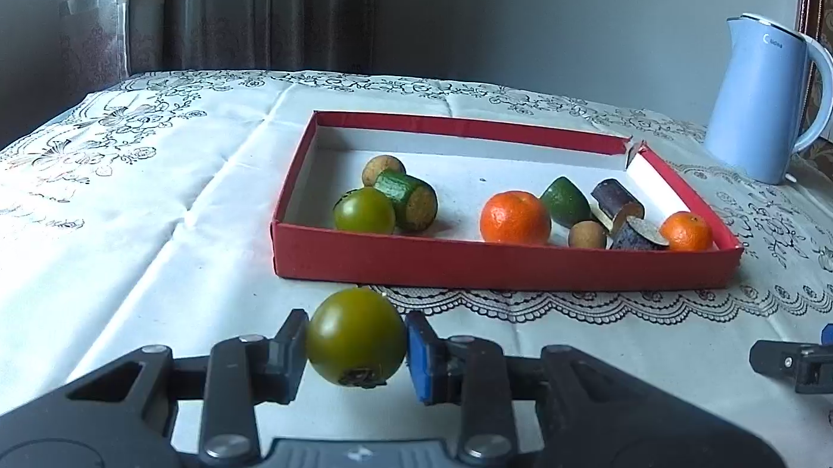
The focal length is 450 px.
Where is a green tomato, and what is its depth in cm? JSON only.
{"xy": [356, 340], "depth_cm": 12.6}
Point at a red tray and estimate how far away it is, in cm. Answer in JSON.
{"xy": [468, 161], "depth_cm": 37.7}
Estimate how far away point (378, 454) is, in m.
0.06
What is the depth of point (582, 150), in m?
0.38
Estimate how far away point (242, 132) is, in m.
0.42
